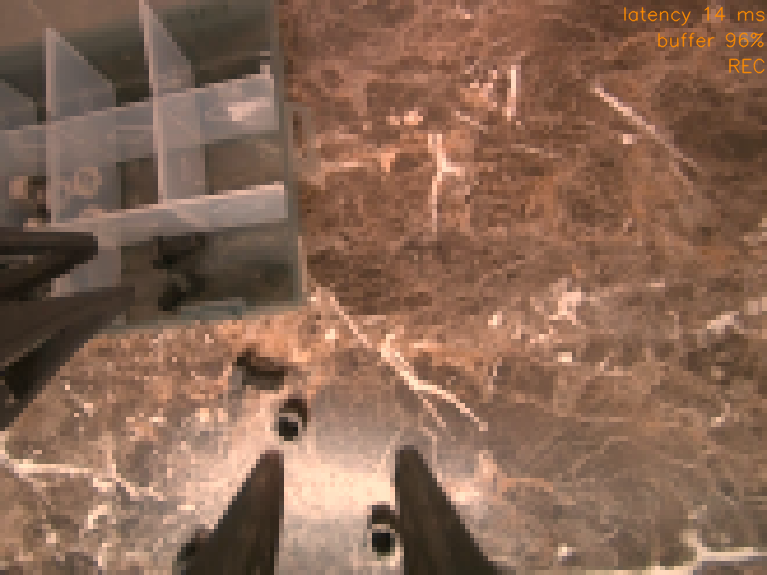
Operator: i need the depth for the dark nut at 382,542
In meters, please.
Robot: 0.207
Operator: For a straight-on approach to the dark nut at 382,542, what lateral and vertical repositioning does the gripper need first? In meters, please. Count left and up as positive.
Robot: (-0.026, -0.142)
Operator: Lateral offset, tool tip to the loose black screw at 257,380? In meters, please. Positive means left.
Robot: +0.056
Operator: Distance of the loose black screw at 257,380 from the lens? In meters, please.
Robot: 0.220
